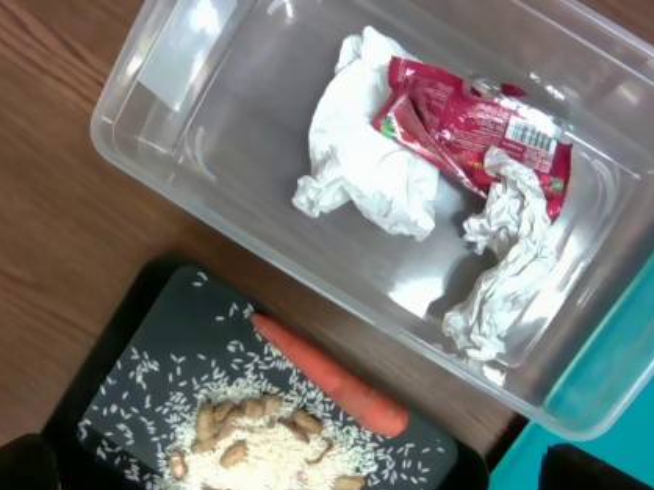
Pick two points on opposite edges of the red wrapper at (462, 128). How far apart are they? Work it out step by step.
Physical size ≈ 12.3 cm
Edges: (386, 103), (570, 165)
Apparent size = √((570 - 386)² + (165 - 103)²) = 194 px
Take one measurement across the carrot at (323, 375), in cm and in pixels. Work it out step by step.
Physical size ≈ 12.1 cm
Edges: (256, 329), (402, 430)
Apparent size = √((402 - 256)² + (430 - 329)²) = 178 px
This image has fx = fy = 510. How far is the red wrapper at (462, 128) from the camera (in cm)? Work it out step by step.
Depth = focal length · physical size / apparent size = 510 · 12.3 / 194 = 32.3 cm
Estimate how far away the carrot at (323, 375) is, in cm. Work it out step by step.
Depth = focal length · physical size / apparent size = 510 · 12.1 / 178 = 34.7 cm
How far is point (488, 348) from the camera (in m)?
0.317
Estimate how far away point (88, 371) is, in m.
0.380
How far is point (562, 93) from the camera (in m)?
0.333
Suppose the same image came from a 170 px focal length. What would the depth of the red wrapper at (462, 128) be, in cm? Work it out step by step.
Depth = focal length · physical size / apparent size = 170 · 12.3 / 194 = 10.8 cm
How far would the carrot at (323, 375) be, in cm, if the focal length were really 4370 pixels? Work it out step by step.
Depth = focal length · physical size / apparent size = 4370 · 12.1 / 178 = 297.1 cm
